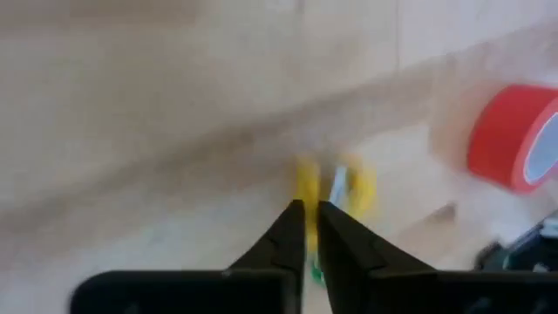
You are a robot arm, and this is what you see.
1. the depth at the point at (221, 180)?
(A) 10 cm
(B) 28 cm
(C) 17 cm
A
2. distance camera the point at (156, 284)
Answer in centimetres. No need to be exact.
4 cm.
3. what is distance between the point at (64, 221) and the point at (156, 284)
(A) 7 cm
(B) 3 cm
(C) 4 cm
A
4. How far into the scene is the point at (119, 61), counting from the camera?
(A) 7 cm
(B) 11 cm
A
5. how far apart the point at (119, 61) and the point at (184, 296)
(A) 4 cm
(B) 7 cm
B
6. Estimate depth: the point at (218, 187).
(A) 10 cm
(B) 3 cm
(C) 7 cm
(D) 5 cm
A
